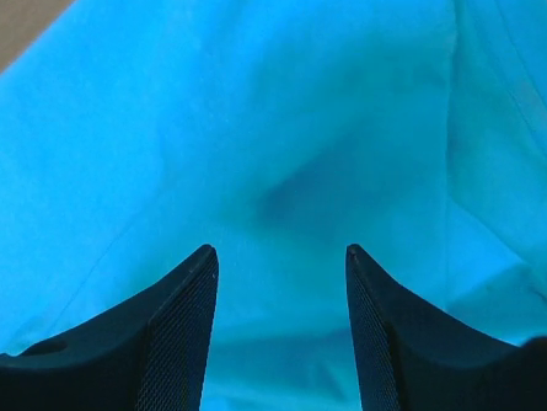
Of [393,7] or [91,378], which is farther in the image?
[393,7]

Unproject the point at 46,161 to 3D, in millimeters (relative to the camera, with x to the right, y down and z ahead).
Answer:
(-86, -17, 185)

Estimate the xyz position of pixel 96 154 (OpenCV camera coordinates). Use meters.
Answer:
(-0.065, -0.019, 0.179)

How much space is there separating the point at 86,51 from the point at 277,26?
2.69 inches

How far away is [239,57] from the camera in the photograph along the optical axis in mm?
155

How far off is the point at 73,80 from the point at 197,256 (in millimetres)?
83

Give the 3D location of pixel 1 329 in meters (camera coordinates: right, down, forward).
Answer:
(-0.120, 0.055, 0.219)

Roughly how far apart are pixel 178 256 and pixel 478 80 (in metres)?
0.122

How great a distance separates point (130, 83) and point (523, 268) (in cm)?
14.9

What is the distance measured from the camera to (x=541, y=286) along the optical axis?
0.526ft

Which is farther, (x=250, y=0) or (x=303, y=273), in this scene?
(x=303, y=273)

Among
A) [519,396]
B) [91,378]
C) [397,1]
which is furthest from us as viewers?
[397,1]

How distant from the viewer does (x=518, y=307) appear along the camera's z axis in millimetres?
165

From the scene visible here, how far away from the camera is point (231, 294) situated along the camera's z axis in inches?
7.31

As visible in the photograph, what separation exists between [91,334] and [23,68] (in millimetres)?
128

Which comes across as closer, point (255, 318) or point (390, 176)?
point (390, 176)

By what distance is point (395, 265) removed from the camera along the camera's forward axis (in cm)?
16.9

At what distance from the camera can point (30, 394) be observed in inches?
1.98

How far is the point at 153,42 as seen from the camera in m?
0.161

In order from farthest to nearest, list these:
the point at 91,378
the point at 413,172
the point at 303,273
the point at 303,273 > the point at 413,172 > the point at 91,378

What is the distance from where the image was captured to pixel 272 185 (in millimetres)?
168

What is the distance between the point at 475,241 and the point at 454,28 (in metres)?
0.070

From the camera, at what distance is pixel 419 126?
15.2 cm
